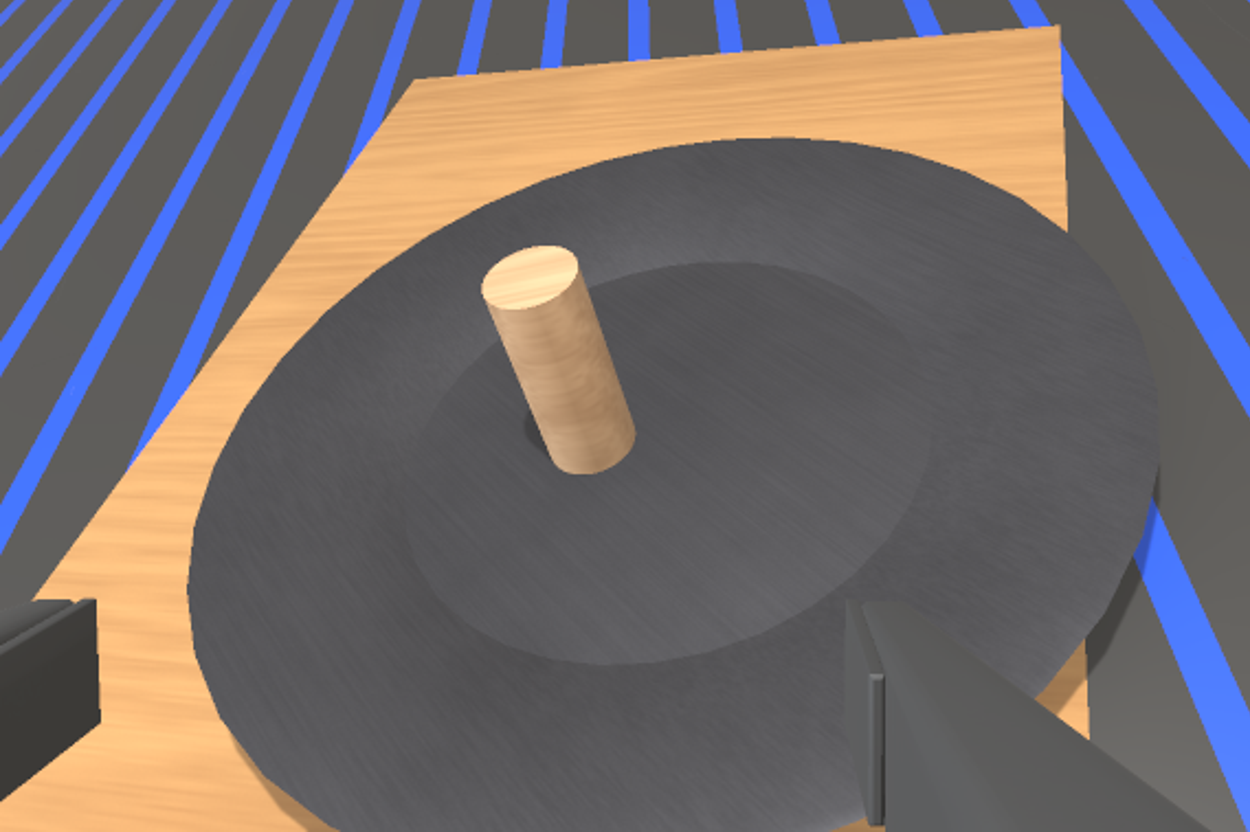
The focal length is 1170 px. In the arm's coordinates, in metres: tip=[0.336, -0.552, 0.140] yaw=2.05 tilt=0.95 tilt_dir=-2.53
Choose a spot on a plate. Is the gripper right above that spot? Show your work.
Plate: at (737, 519)
Where the gripper would land, going straight down: below the picture
Gap right in the picture ≈ 0.014 m
Gap up in the picture ≈ 0.104 m
Picture right, in the arm's axes = (cos(yaw), sin(yaw)) = (cos(2.05), sin(2.05)) = (-0.461, 0.887)
Picture up, in the arm's axes = (-sin(yaw), cos(yaw)) = (-0.887, -0.461)
Move = gap right * picture right + gap up * picture up = 0.014 * (-0.461, 0.887) + 0.104 * (-0.887, -0.461) = (-0.099, -0.036) m
Goal = tip + move = (0.336, -0.552) + (-0.099, -0.036) = (0.237, -0.588) m
Distance to move = sqrt((-0.099)^2 + (-0.036)^2) = 0.105 m
Lined up (within 0.02 m)? 0.105 >= 0.02, so no
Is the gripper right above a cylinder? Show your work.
Cylinder: at (561, 358)
Where the gripper would land, going straight down: below the picture
Gap right in the picture ≈ -0.021 m
Gap up in the picture ≈ 0.126 m
Picture right, in the arm's axes = (cos(yaw), sin(yaw)) = (cos(2.05), sin(2.05)) = (-0.461, 0.887)
Picture up, in the arm's axes = (-sin(yaw), cos(yaw)) = (-0.887, -0.461)
Move = gap right * picture right + gap up * picture up = -0.021 * (-0.461, 0.887) + 0.126 * (-0.887, -0.461) = (-0.102, -0.077) m
Goal = tip + move = (0.336, -0.552) + (-0.102, -0.077) = (0.234, -0.629) m
Distance to move = sqrt((-0.102)^2 + (-0.077)^2) = 0.128 m
Lined up (within 0.02 m)? 0.128 >= 0.02, so no
